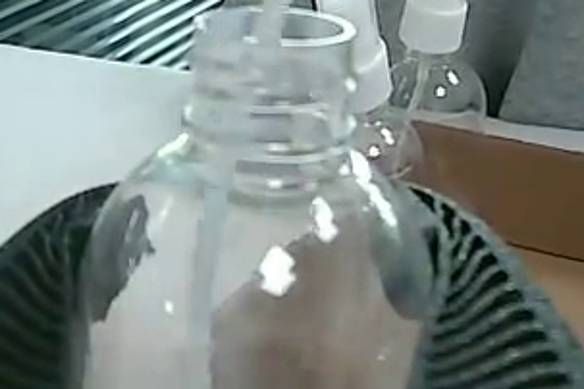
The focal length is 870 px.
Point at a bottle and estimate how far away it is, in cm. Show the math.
Position in the image: (257, 287)
Opposite edges: (83, 268), (430, 268)
Span in pixels = 430 - 83 = 347 px
Real span ≈ 4.3 cm
Depth = focal length * real span / span in pixels = 870 * 4.3 / 347 = 10.8 cm
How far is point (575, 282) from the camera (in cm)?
41.2
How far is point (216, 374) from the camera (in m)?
0.104
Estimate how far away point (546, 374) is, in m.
0.088
